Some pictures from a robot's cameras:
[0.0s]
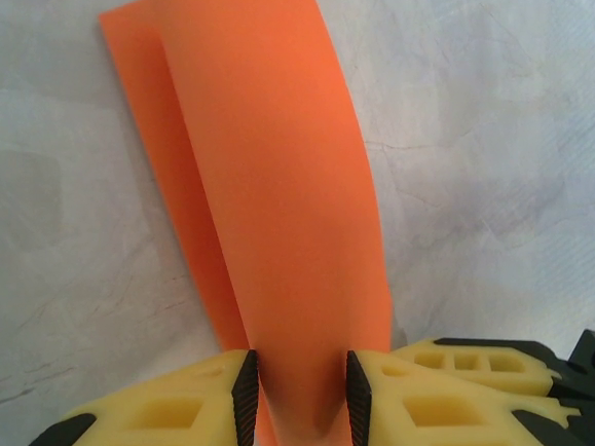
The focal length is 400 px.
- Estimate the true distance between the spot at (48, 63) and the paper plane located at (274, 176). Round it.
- 5 cm
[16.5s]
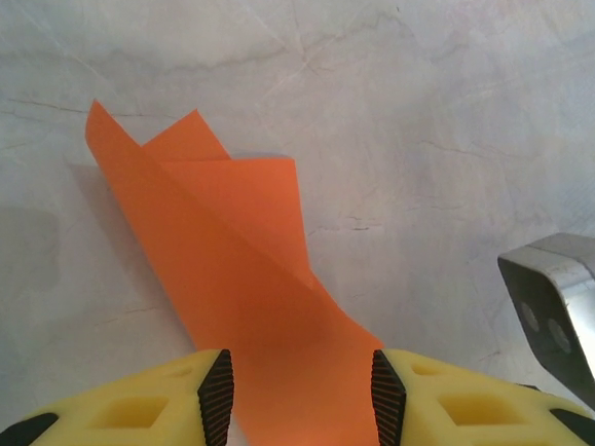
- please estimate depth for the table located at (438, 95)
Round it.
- 21 cm
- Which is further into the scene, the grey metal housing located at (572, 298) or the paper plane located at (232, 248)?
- the paper plane
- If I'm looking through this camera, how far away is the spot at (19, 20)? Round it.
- 10 cm
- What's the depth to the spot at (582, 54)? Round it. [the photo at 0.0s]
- 26 cm
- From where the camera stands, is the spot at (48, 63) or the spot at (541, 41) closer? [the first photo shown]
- the spot at (48, 63)
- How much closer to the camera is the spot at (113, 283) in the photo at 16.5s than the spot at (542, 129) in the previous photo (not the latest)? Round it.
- 12 cm
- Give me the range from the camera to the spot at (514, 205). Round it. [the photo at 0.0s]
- 21 cm
